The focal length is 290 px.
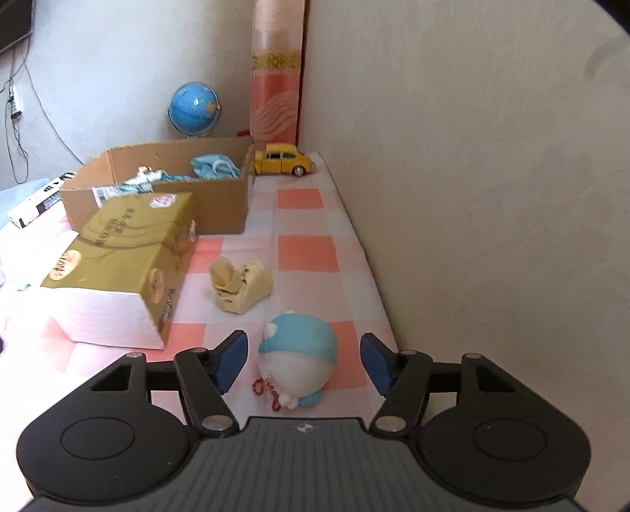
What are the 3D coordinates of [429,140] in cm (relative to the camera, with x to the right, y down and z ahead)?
(8.0, -8.5, 16.8)

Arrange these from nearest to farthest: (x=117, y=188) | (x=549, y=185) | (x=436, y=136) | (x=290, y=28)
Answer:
(x=549, y=185), (x=436, y=136), (x=117, y=188), (x=290, y=28)

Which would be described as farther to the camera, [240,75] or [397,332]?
[240,75]

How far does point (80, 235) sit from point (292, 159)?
31.3 centimetres

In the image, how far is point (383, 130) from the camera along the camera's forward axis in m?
0.238

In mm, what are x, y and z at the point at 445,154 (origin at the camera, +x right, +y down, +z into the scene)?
(83, -69, 153)

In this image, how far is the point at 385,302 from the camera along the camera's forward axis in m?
0.245

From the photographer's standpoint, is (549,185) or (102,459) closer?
(102,459)

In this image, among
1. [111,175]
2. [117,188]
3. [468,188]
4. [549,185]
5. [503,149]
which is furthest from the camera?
[111,175]

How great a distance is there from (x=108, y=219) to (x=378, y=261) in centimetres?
24.1

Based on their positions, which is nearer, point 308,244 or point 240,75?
point 308,244

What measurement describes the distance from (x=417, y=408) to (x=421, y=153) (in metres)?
0.171

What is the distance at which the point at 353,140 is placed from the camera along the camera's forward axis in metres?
0.325

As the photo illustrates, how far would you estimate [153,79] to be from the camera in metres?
0.932

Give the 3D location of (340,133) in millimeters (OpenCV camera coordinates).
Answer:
(47, -194, 384)

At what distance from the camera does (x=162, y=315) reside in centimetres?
18.2

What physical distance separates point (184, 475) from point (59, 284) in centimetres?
18.0

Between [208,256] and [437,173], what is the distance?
209mm

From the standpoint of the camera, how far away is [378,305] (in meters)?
0.237

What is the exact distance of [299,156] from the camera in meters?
0.417

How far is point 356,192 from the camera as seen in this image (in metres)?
0.324

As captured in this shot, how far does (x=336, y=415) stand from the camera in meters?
0.160

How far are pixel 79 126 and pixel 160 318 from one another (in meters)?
1.457
